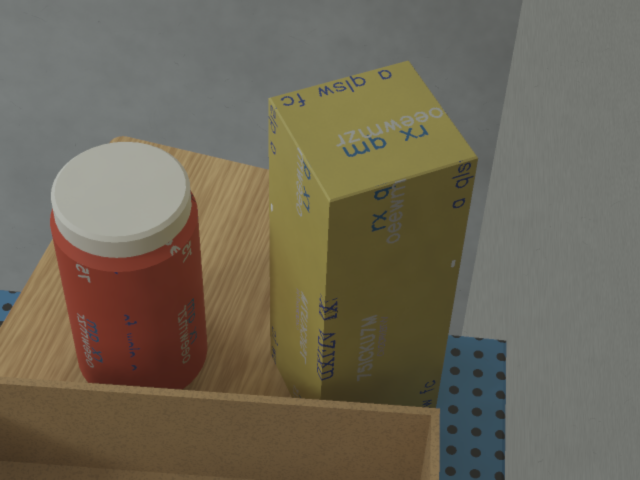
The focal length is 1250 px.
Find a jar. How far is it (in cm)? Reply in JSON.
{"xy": [131, 266], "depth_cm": 59.5}
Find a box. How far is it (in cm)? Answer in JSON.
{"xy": [365, 237], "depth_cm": 54.9}
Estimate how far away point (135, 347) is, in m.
0.64
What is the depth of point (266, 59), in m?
1.01
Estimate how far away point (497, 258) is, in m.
1.99
